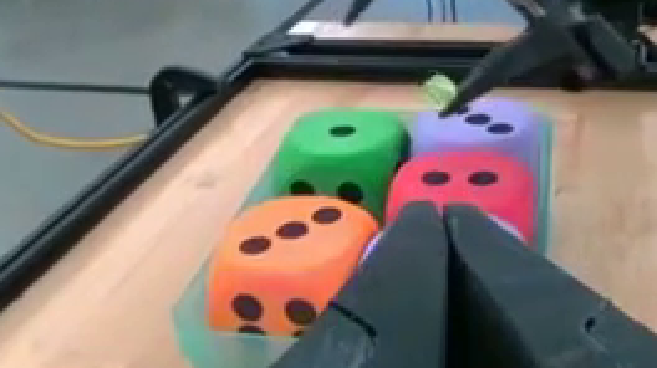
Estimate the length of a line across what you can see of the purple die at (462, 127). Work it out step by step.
True size ≈ 8.5 cm
Endpoints: (415, 121), (540, 139)
Size in pixels = √((540 − 415)² + (139 − 121)²) = 126 px
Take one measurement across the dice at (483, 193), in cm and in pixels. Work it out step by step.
True size ≈ 8.2 cm
Endpoints: (393, 181), (536, 201)
Size in pixels = √((536 − 393)² + (201 − 181)²) = 144 px
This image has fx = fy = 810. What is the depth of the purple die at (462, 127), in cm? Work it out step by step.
Distance = focal length × true size ÷ size in pixels = 810 × 8.5 ÷ 126 = 54.6 cm
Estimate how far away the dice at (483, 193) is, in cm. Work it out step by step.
Distance = focal length × true size ÷ size in pixels = 810 × 8.2 ÷ 144 = 46.1 cm
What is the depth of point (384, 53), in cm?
86.6
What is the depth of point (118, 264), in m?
0.563
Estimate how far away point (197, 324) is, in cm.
40.5
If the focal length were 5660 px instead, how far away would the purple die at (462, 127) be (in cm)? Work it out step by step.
Distance = focal length × true size ÷ size in pixels = 5660 × 8.5 ÷ 126 = 381.8 cm
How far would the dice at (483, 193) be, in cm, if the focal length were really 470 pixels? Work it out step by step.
Distance = focal length × true size ÷ size in pixels = 470 × 8.2 ÷ 144 = 26.8 cm
